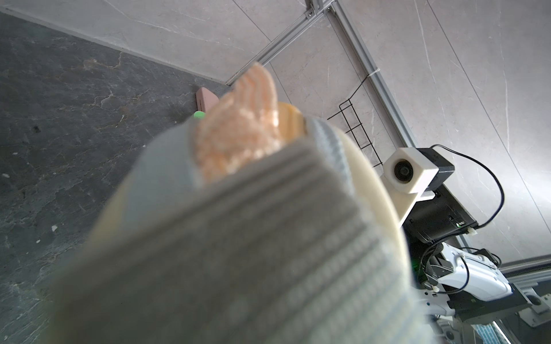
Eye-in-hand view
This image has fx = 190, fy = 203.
Compute the norm of the vector from pixel (458, 54) to pixel (48, 228).
a: 96.4 centimetres
b: 203.9 centimetres
c: 431.1 centimetres
a: 96.4 centimetres
Find the depth of pixel (131, 125).
a: 88.0 centimetres
b: 138.9 centimetres
c: 35.3 centimetres
d: 55.7 centimetres
c: 35.3 centimetres
Estimate depth: pixel (458, 54).
a: 58.1 centimetres
b: 97.4 centimetres
a: 58.1 centimetres
